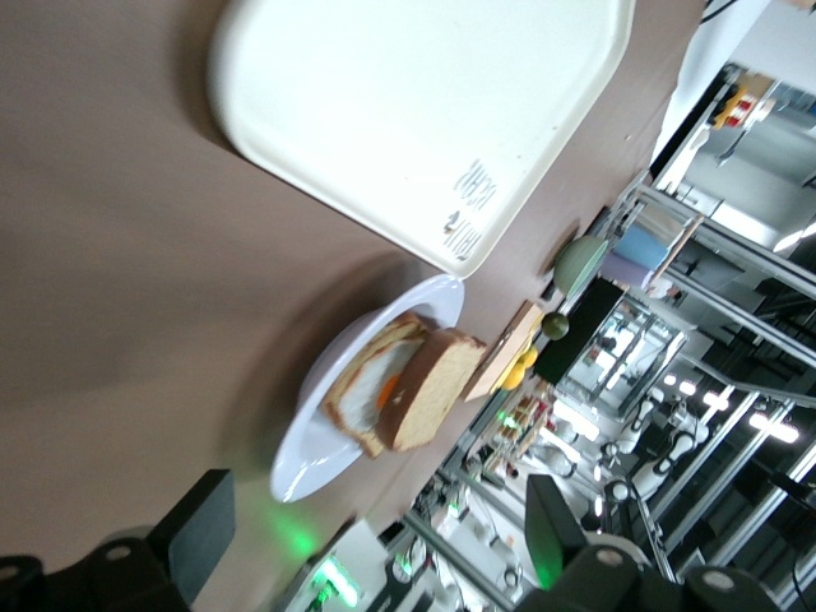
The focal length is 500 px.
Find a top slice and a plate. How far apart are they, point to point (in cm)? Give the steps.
Top slice: at (434, 389), depth ≈ 39.6 cm
Plate: at (306, 466), depth ≈ 39.3 cm
Difference across the image ≈ 11.8 cm
Depth difference = 39.6 − 39.3 = 0.3 cm
Distance = √(difference across the image² + depth difference²) = √(11.8² + 0.3²) = 11.8 cm
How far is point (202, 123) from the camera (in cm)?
16.7
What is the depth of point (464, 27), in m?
0.251
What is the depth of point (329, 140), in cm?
22.0
